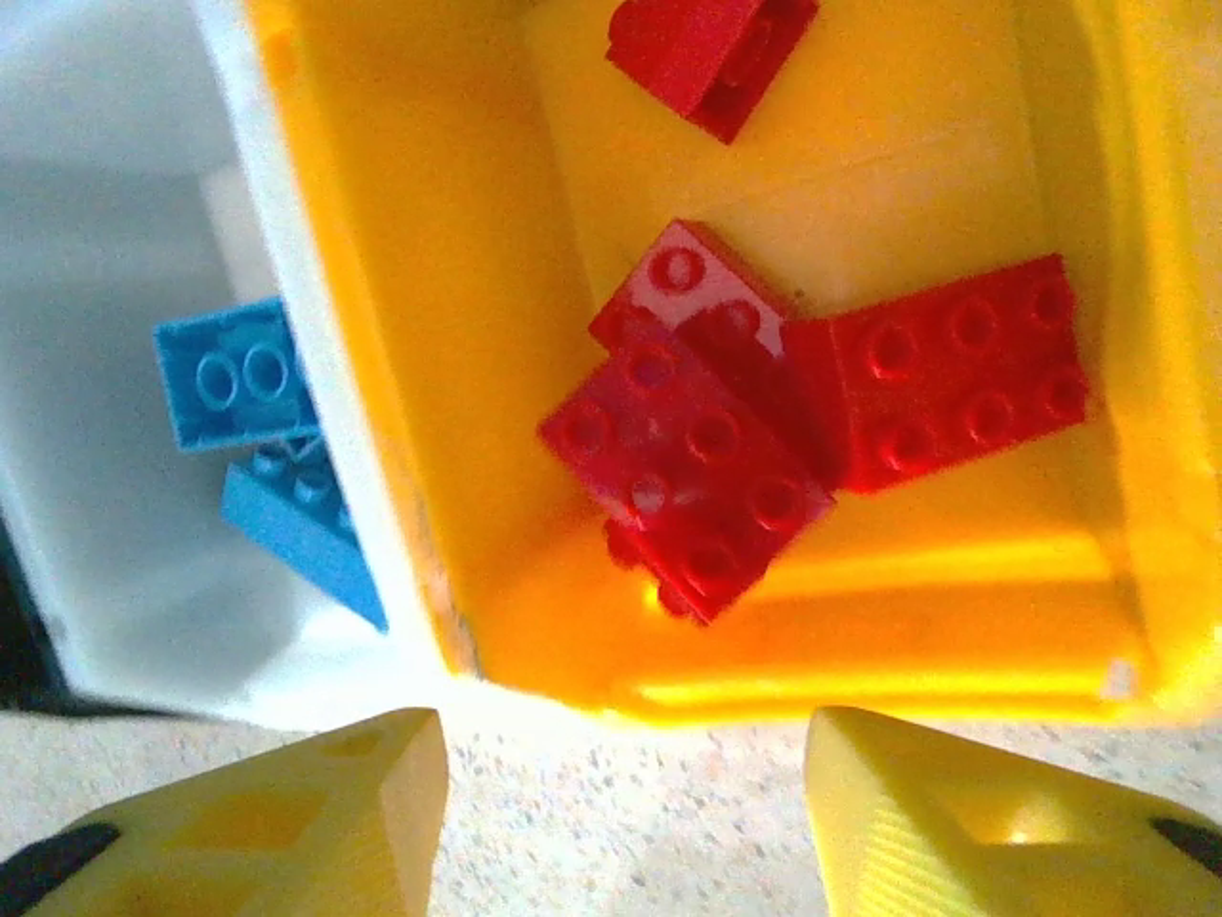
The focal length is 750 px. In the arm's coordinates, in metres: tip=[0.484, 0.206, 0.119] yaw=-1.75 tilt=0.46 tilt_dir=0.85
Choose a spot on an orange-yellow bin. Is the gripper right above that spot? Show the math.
Orange-yellow bin: pixel (422, 344)
Where the gripper would land: (728, 601)
Gap right in the image: about -0.049 m
Gap up in the image: about 0.047 m
Image right, in the arm's axes = (cos(yaw), sin(yaw)) = (cos(-1.75), sin(-1.75)) = (-0.178, -0.984)
Image up, in the arm's axes = (-sin(yaw), cos(yaw)) = (0.984, -0.178)
Move = gap right * image right + gap up * image up = -0.049 * (-0.178, -0.984) + 0.047 * (0.984, -0.178) = (0.055, 0.040) m
Goal = tip + move = (0.484, 0.206) + (0.055, 0.040) = (0.539, 0.246) m
Distance to move = sqrt(0.055^2 + 0.040^2) = 0.068 m
Lined up (within 0.02 m)? 0.068 >= 0.02, so no
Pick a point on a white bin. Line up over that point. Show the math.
White bin: pixel (117, 533)
Where the gripper would land: (728, 601)
Gap right in the image: about -0.160 m
Gap up in the image: about -0.004 m
Image right, in the arm's axes = (cos(yaw), sin(yaw)) = (cos(-1.75), sin(-1.75)) = (-0.178, -0.984)
Image up, in the arm's axes = (-sin(yaw), cos(yaw)) = (0.984, -0.178)
Move = gap right * image right + gap up * image up = -0.160 * (-0.178, -0.984) + (-0.004) * (0.984, -0.178) = (0.025, 0.158) m
Goal = tip + move = (0.484, 0.206) + (0.025, 0.158) = (0.509, 0.364) m
Distance to move = sqrt(0.025^2 + 0.158^2) = 0.160 m
Lined up already (within 0.02 m)? 0.160 >= 0.02, so no
